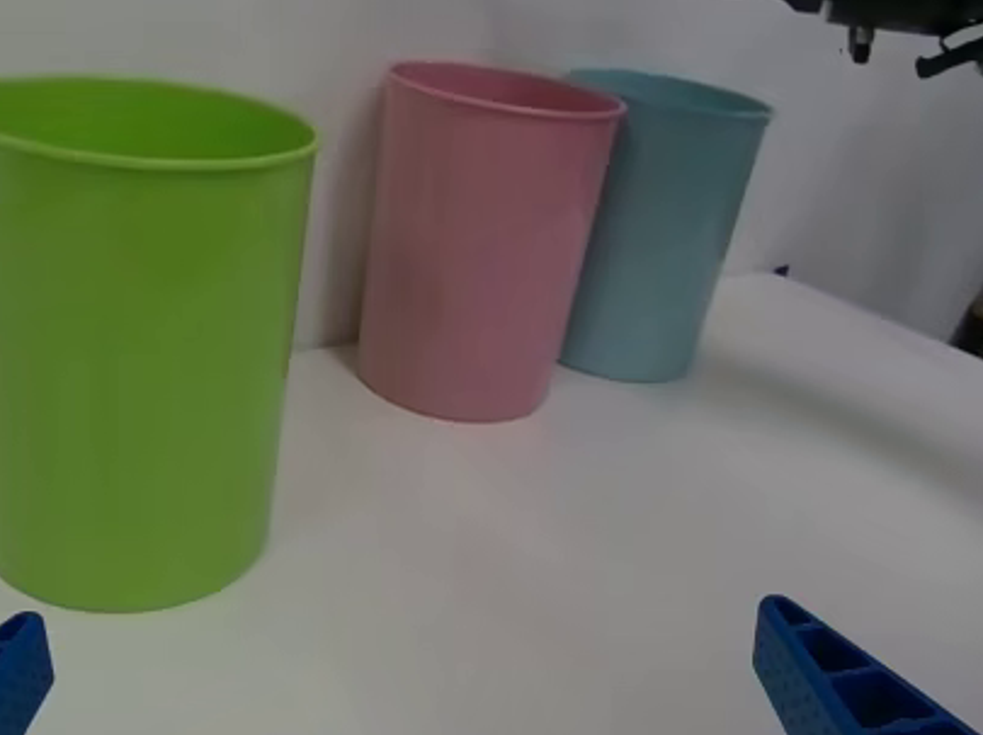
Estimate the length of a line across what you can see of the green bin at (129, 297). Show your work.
True span ≈ 25.4 cm
Edge pixels: (129, 81), (129, 610)
Apparent span = 610 - 81 = 529 px
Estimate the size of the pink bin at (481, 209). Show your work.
True span ≈ 23.9 cm
Edge pixels: (432, 412), (511, 72)
Apparent span = √((511 - 432)² + (412 - 72)²) = 349 px
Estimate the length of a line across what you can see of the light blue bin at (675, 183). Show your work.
True span ≈ 22.7 cm
Edge pixels: (662, 380), (670, 77)
Apparent span = √((670 - 662)² + (380 - 77)²) = 303 px
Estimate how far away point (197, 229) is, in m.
0.361
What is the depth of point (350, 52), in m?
0.621
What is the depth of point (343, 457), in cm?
57.8
